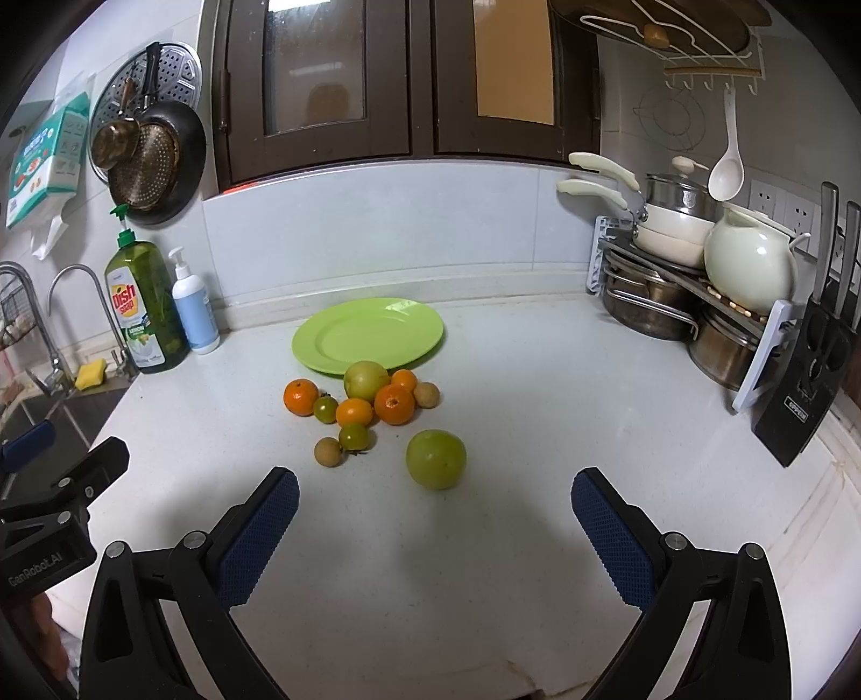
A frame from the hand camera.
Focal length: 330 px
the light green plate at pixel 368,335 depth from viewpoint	47.7 centimeters
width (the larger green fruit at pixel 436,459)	4.8 centimeters
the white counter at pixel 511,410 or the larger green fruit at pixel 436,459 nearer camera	The larger green fruit
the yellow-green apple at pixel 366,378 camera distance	33.5 centimeters
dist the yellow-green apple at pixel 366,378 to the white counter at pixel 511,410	15.7 centimeters
